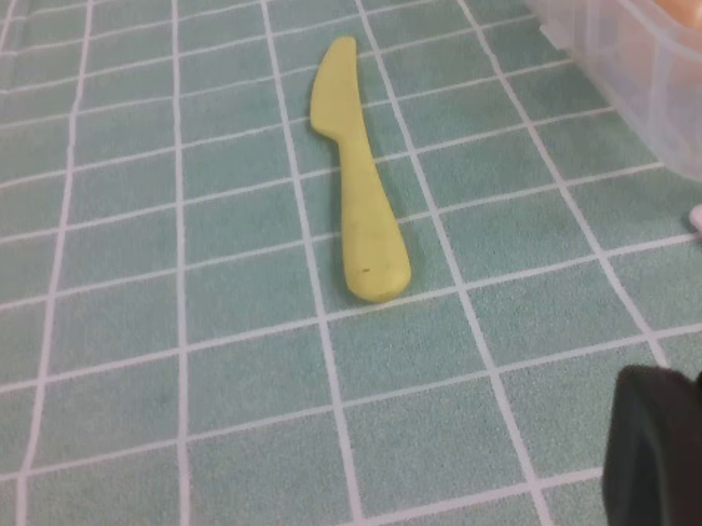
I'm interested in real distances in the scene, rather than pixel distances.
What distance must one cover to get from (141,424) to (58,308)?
0.221ft

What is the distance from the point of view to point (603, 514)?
0.231m

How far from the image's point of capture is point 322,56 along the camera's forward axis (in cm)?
40.9

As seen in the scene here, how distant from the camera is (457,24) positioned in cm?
41.3

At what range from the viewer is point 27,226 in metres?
0.353

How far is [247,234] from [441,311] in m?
0.083

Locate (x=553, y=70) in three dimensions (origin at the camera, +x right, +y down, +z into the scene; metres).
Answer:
(0.084, -0.081, 0.375)

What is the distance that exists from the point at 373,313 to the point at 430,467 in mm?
61

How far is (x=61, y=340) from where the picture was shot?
0.305m

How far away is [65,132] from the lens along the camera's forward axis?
15.67 inches

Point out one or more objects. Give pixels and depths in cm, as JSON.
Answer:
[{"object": "egg box", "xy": [699, 99], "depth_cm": 28.5}]

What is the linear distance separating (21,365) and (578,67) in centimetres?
24.5

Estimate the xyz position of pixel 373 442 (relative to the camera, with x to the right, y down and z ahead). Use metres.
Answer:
(0.006, 0.051, 0.256)

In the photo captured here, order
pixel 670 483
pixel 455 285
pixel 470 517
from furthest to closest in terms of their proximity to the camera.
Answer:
pixel 455 285
pixel 470 517
pixel 670 483

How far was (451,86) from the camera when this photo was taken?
37.7cm

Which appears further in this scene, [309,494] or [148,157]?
[148,157]

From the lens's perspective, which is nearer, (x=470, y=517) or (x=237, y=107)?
(x=470, y=517)

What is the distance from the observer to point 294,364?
282 millimetres
